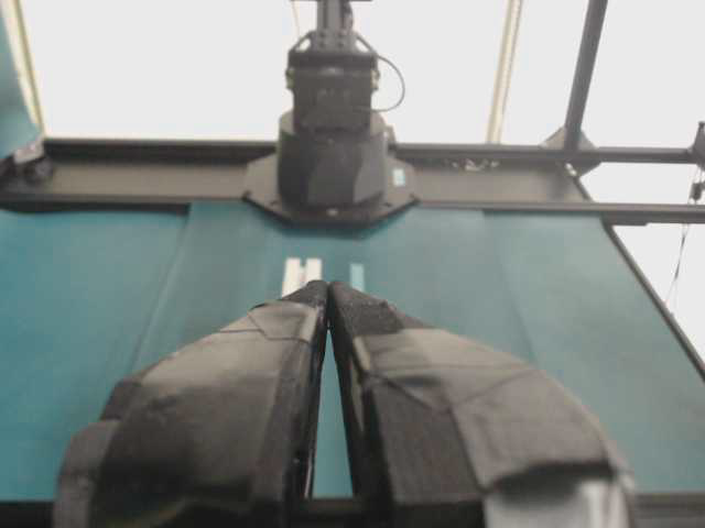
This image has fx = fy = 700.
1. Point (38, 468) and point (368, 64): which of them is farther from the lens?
point (368, 64)
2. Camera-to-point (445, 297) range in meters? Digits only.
0.583
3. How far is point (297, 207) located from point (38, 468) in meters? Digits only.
0.311
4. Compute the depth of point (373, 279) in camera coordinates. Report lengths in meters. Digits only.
0.597
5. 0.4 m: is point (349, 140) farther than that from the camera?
yes
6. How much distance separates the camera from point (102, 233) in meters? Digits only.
0.646
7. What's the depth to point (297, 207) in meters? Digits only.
0.644
